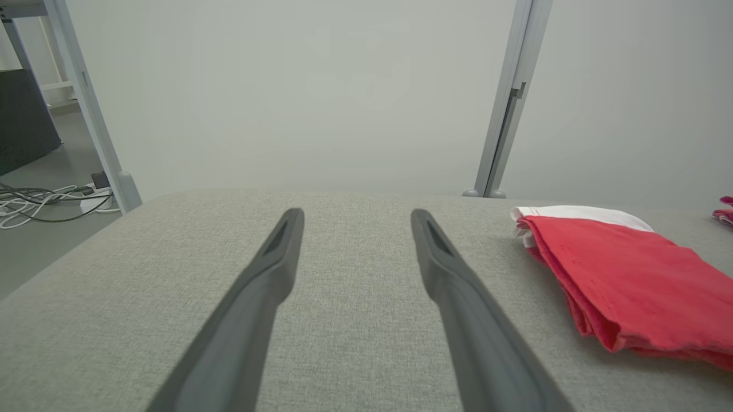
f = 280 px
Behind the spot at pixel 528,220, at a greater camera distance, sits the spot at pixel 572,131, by 37 cm.
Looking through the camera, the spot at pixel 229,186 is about 79 cm away.
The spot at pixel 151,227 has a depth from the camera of 35 cm.
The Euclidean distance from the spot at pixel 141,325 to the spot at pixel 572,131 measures 82 cm.
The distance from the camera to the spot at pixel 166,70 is 65 cm.
